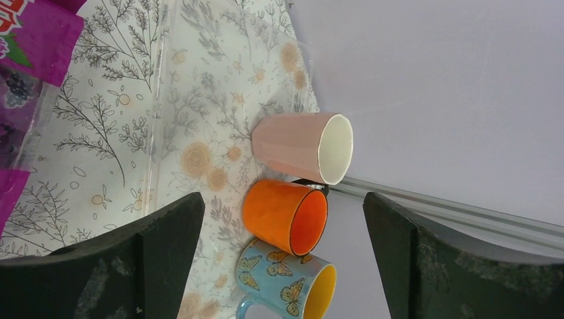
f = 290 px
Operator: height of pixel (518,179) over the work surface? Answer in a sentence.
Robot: Its height is 28.1 cm.
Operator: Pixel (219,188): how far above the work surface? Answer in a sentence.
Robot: Its height is 0.0 cm.
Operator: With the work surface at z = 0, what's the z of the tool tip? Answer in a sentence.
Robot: The tips are 17.9 cm up.
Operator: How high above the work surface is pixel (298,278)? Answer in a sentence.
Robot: It's 9.5 cm up.
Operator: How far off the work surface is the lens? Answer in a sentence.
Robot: It's 26.9 cm up.
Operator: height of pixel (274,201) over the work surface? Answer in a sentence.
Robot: It's 4.7 cm up.
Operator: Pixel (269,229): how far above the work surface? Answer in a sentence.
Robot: Its height is 5.0 cm.
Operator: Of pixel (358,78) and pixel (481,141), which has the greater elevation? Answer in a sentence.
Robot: Pixel (481,141) is higher.
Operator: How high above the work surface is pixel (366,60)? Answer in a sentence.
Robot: Its height is 9.1 cm.
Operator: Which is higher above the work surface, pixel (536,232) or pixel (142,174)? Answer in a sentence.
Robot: Pixel (536,232) is higher.
